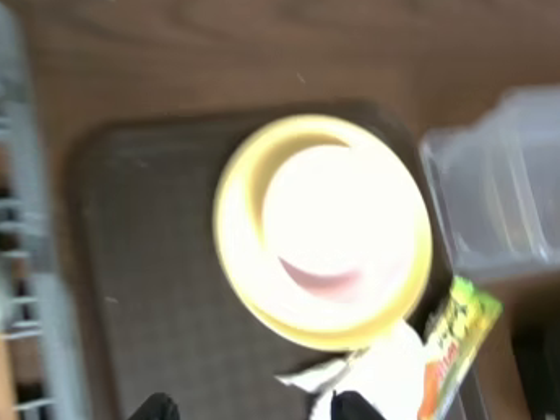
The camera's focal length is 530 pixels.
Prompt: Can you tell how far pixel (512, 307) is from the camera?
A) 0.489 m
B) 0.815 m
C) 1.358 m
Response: A

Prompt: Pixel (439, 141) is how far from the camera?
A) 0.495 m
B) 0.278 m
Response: A

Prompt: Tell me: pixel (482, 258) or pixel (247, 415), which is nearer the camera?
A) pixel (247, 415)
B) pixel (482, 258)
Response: A

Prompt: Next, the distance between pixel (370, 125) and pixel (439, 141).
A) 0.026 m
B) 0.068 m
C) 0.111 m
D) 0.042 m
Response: B

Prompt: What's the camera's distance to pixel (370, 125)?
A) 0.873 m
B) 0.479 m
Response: B

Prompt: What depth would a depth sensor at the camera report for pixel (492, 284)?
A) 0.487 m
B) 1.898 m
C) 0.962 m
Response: A

